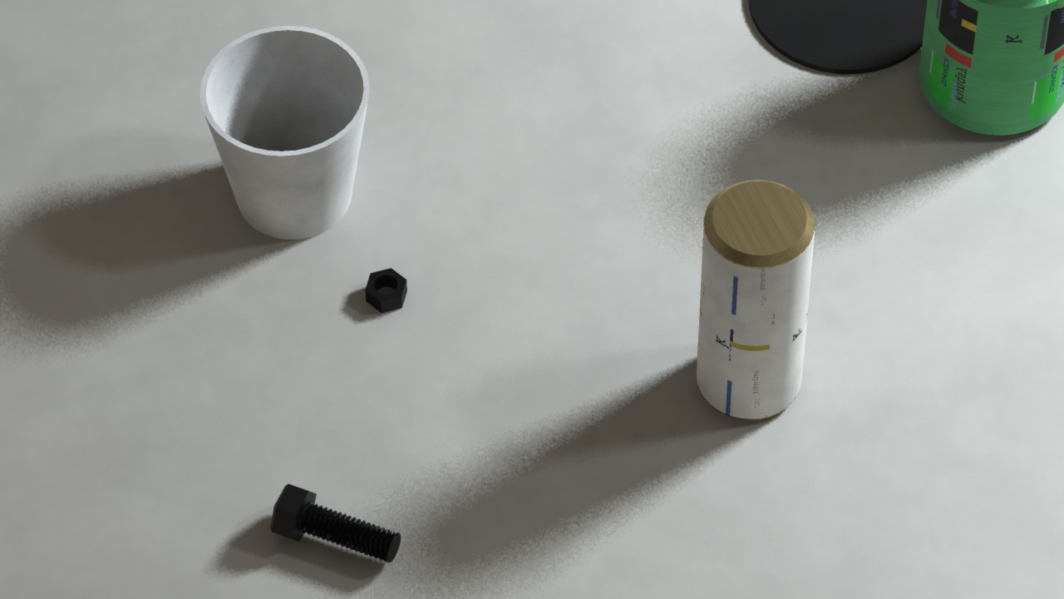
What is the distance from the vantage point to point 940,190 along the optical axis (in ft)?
6.548

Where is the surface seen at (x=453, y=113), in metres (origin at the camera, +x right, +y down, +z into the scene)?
(-0.042, -0.099, 2.030)

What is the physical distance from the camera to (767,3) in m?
2.069

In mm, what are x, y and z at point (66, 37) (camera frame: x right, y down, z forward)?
(-253, -142, 2064)

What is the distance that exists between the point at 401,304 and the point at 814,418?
8.66 inches

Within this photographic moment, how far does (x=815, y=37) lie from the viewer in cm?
205.4

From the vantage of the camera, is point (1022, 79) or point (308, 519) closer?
point (308, 519)

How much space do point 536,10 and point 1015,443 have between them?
374mm

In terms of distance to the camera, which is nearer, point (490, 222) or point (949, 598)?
point (949, 598)

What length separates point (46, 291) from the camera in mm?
1960

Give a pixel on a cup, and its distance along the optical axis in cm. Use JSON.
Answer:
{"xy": [285, 112], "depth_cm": 199.2}

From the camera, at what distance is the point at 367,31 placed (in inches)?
81.29

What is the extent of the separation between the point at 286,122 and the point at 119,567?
0.273m

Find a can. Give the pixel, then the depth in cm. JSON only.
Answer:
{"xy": [754, 299], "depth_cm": 182.4}

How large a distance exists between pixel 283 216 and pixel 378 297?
0.066 metres

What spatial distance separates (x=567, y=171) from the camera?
2005mm

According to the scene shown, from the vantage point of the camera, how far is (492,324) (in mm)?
1946

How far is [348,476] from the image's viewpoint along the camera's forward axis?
6.202 ft
